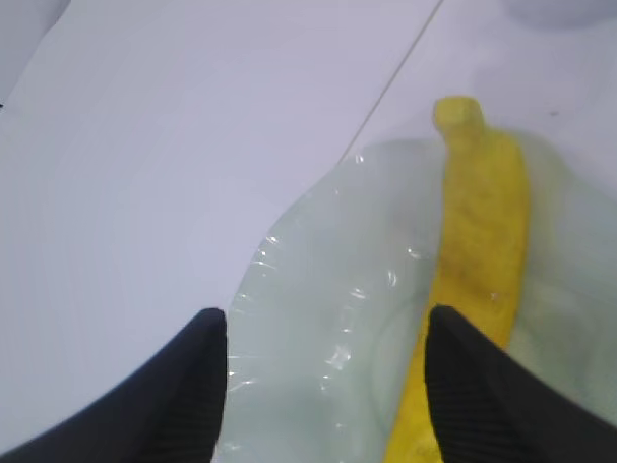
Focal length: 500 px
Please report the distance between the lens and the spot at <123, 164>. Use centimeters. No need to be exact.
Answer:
Around 48 cm
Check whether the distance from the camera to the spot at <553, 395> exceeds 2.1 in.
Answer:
Yes
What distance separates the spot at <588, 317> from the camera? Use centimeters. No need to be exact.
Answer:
Around 22 cm
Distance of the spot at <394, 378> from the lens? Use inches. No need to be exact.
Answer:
Around 10 in
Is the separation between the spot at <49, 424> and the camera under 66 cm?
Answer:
Yes
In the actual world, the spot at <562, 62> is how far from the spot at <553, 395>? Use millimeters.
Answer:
Around 228 mm
